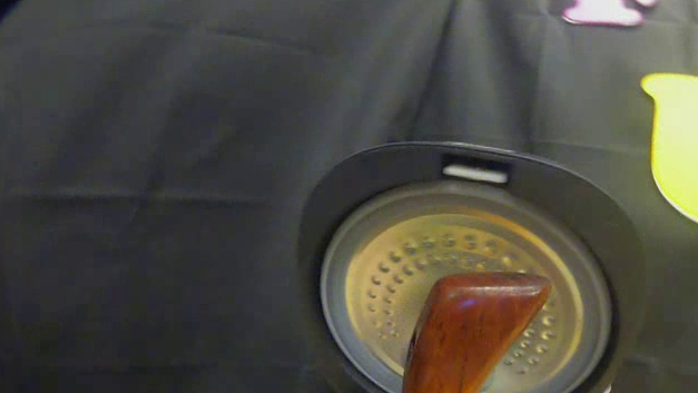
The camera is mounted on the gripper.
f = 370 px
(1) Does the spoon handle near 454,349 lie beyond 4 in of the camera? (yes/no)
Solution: No
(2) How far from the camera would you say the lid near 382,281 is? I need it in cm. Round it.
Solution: 19
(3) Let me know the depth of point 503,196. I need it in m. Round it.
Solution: 0.14
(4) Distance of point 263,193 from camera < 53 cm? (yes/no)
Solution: No
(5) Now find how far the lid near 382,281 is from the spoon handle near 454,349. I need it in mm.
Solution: 116
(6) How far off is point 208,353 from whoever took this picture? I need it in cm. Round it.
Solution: 65
